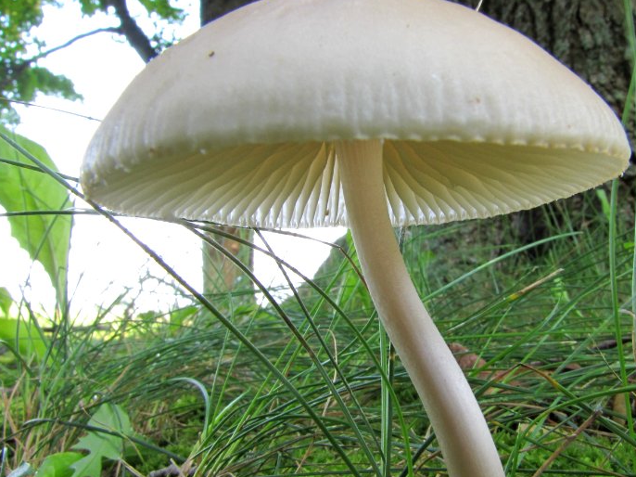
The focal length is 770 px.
Euclidean the broad green leaf near (31, 202)–the white mushroom cap near (352, 90) (inches):
7.1
depth at the broad green leaf near (31, 202) (inches):
10.3
depth of the white mushroom cap (inches):
4.9
